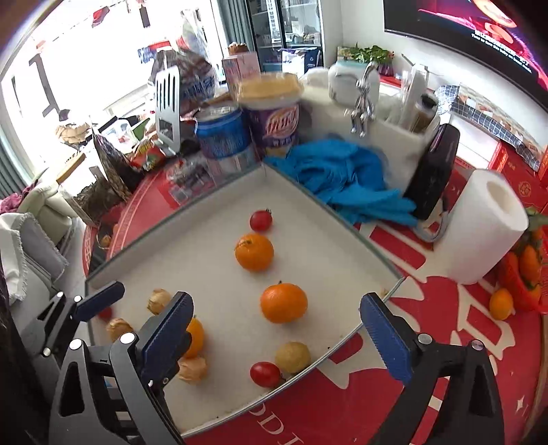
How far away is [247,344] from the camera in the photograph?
16.4 cm

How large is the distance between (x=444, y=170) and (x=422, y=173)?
2.8cm

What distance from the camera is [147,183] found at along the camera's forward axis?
0.338 m

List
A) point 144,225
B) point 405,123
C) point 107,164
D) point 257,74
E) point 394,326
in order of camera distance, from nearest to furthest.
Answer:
point 394,326
point 405,123
point 257,74
point 144,225
point 107,164

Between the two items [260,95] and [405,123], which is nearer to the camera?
[405,123]

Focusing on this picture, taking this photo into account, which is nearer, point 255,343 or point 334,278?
point 255,343

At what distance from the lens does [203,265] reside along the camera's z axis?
21.5 cm

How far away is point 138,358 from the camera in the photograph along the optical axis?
0.186ft

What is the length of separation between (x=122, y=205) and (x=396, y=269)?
1.642 feet

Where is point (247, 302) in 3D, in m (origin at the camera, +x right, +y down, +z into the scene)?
(-0.027, 0.063, 0.187)

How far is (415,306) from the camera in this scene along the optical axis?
16.2cm

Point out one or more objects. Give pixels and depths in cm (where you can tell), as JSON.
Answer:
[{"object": "blue gloves", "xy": [342, 178], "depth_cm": 22.3}, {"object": "pale round fruit", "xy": [293, 357], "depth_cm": 13.4}, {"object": "paper towel roll", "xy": [479, 222]}, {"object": "red table mat", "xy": [365, 405], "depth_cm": 11.9}, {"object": "orange", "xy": [284, 303], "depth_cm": 14.7}, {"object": "cherry tomato", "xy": [265, 374], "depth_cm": 13.2}]

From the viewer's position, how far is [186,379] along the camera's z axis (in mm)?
127

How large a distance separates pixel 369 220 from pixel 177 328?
0.218m

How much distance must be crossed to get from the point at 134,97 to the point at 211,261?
9.339 feet

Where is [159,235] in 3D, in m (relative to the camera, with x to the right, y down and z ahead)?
(-0.139, 0.002, 0.224)

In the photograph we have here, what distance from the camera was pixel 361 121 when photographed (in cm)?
18.4

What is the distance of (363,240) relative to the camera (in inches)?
6.89
